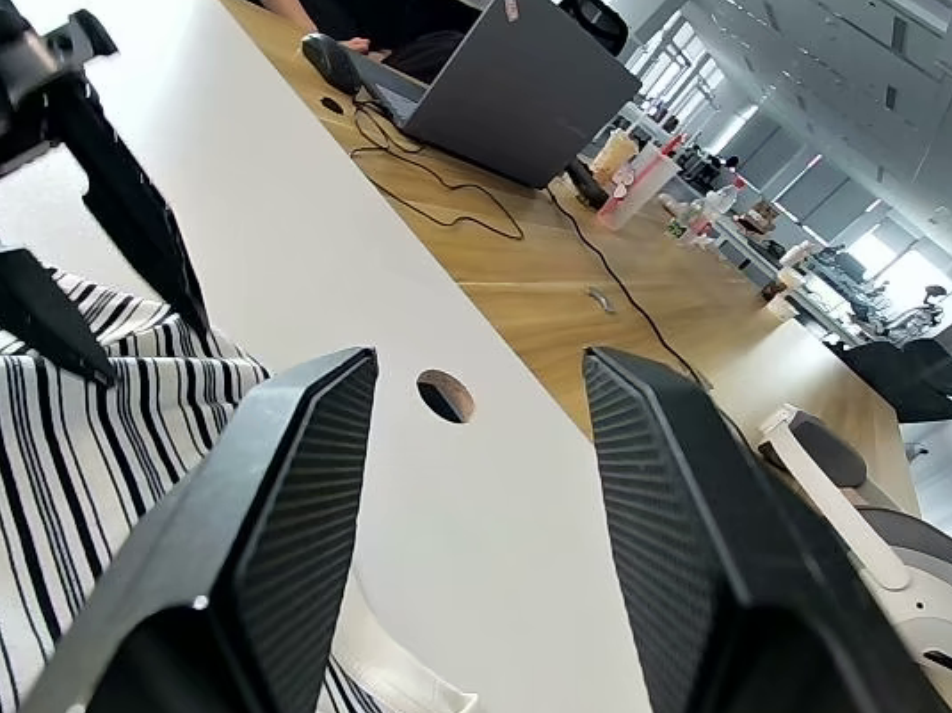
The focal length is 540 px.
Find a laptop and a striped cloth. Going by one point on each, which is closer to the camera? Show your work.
Laptop: pixel (529, 88), depth ≈ 73.2 cm
Striped cloth: pixel (47, 464), depth ≈ 19.8 cm
Depths: 19.8 < 73.2
Answer: striped cloth
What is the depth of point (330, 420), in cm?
7.7
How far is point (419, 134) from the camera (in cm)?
72.2
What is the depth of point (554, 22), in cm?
67.1
